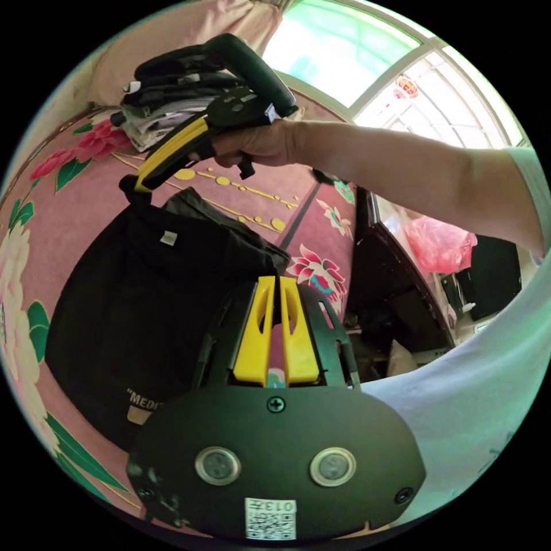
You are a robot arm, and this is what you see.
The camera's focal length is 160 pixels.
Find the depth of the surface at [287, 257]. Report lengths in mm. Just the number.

327

